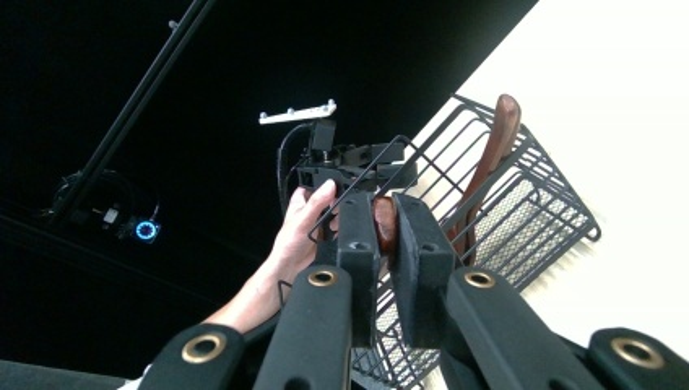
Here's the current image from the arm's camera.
Give me the range from the camera to the spot at (585, 324). In inches, please. Return JSON.
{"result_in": 9.6}
how far away is the spot at (363, 333) from the spot at (348, 150)
In inches, please. Return JSON.
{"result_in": 14.2}
Would you say the spot at (348, 150) is behind the spot at (18, 311), depth-wise, from the camera's view? Return JSON.
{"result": false}
How much more depth does the spot at (156, 69) have than the spot at (363, 333)? In inches, please. Return JSON.
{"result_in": 30.6}
Let me know the depth of the spot at (77, 268). In inches, please. Return JSON.
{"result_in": 40.3}
